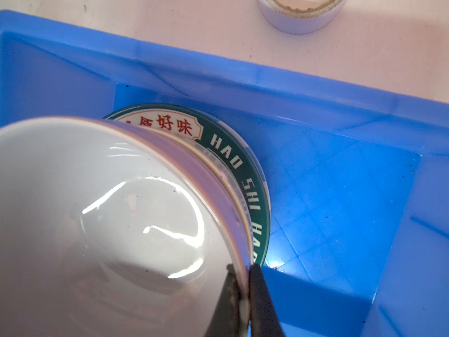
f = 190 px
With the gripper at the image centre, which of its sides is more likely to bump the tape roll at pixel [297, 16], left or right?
right
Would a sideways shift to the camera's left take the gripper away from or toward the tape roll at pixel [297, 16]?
away from
